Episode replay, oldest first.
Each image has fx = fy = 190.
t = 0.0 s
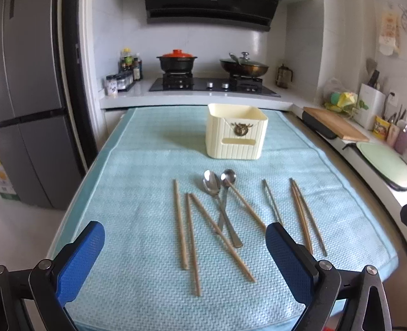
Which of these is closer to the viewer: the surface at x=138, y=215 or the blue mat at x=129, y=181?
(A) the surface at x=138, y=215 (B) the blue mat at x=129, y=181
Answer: A
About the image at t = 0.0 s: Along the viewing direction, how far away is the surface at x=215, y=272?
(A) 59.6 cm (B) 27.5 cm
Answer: B
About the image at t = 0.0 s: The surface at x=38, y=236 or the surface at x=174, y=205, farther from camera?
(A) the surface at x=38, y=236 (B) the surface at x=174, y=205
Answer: A
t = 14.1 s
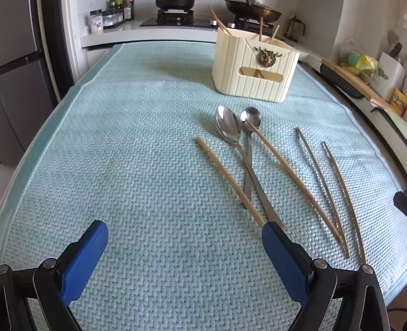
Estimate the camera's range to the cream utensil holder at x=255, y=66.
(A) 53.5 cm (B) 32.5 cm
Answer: B
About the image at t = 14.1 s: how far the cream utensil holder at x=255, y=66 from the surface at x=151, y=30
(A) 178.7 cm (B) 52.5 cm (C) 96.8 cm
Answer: B
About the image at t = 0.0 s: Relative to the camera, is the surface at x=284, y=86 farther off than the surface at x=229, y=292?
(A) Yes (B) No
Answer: A
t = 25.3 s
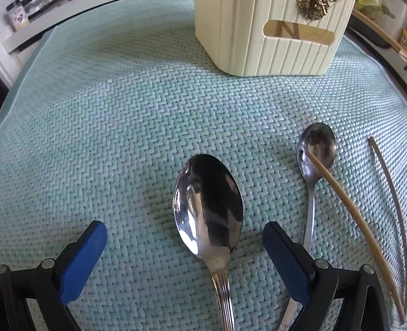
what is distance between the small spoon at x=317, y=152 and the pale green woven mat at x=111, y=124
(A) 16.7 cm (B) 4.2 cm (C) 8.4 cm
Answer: A
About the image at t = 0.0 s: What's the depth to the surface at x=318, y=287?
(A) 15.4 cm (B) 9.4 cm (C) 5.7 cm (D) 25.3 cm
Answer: C
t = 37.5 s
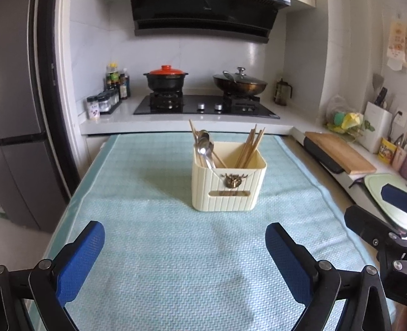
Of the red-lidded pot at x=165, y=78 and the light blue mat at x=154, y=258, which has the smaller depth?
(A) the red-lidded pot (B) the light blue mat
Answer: B
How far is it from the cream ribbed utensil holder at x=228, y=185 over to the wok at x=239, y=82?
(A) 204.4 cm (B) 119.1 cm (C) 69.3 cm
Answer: C
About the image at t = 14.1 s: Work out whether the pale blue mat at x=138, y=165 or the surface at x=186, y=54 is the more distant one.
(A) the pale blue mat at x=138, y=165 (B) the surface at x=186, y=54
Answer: B
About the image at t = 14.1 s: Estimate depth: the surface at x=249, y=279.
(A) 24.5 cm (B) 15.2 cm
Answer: B
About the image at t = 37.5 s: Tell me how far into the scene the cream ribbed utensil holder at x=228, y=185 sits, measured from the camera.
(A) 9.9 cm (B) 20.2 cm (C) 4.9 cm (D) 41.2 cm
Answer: D
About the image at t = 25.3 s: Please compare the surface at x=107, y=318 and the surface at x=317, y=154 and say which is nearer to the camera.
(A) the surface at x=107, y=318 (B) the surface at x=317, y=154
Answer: A
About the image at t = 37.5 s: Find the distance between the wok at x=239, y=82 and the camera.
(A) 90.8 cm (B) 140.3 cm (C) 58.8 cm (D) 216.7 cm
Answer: A
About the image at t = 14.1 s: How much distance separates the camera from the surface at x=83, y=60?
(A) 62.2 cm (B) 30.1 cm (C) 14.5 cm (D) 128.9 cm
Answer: A
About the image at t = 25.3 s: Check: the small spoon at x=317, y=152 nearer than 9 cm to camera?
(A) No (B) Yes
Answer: A
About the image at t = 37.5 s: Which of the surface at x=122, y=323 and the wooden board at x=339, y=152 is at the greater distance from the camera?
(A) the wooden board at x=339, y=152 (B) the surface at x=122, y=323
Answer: A
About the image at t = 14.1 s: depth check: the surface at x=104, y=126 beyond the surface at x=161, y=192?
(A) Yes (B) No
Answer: A
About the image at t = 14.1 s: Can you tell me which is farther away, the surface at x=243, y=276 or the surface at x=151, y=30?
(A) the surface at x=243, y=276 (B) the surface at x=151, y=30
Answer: B
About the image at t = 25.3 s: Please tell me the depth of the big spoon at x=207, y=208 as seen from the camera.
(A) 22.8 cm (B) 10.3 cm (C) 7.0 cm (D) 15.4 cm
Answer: B
